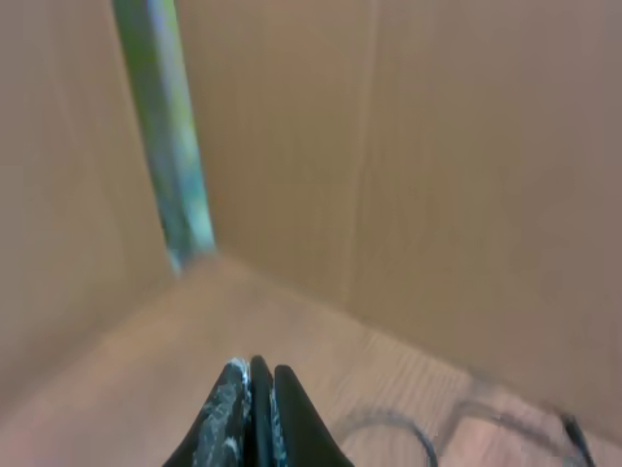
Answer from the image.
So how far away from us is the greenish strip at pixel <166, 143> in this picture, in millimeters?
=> Somewhere near 474 millimeters.
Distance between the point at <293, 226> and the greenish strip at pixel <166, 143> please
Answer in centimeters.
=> Best guess: 17.7 centimeters.
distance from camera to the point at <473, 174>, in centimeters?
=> Looks like 33.9 centimeters.
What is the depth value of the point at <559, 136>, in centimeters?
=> Estimated at 29.3 centimeters.
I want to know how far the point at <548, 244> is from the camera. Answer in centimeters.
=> I'd say 34.1 centimeters.
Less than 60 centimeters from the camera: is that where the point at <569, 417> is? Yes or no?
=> yes
